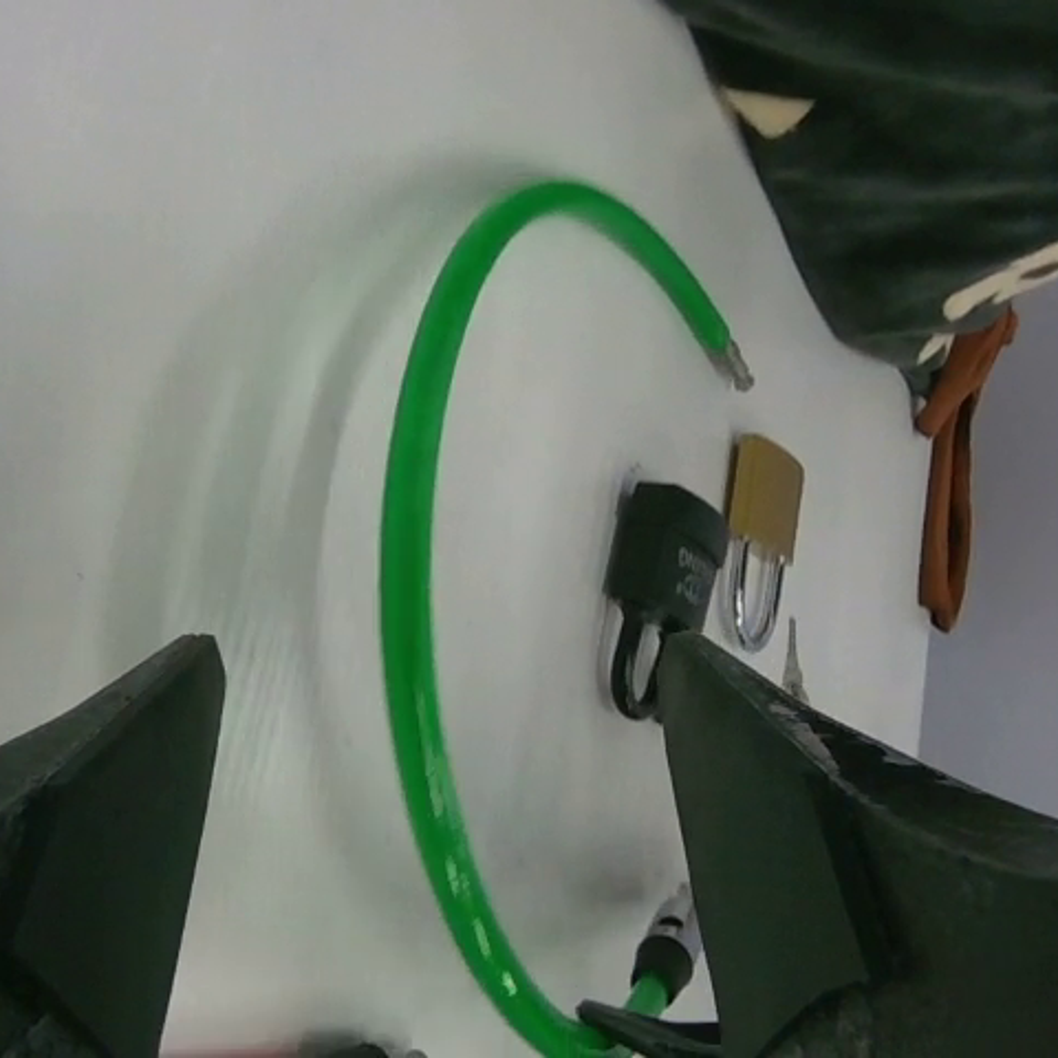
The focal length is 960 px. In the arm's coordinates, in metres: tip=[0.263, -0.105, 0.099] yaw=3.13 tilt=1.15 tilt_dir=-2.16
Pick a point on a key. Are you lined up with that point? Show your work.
Key: pixel (792, 657)
Spot straight below the gripper: (116, 616)
Gap right in the image ≈ 0.412 m
Gap up in the image ≈ -0.057 m
Image right, in the arm's axes = (cos(yaw), sin(yaw)) = (cos(3.13), sin(3.13)) = (-1.000, 0.012)
Image up, in the arm's axes = (-sin(yaw), cos(yaw)) = (-0.012, -1.000)
Move = gap right × image right + gap up × image up = 0.412 × (-1.000, 0.012) + (-0.057) × (-0.012, -1.000) = (-0.411, 0.062) m
New position = tip + move = (0.263, -0.105) + (-0.411, 0.062) = (-0.148, -0.043) m
Length of the move = √((-0.411)² + 0.062²) = 0.416 m
Lined up (within 0.02 m)? 0.416 ≥ 0.02, so no
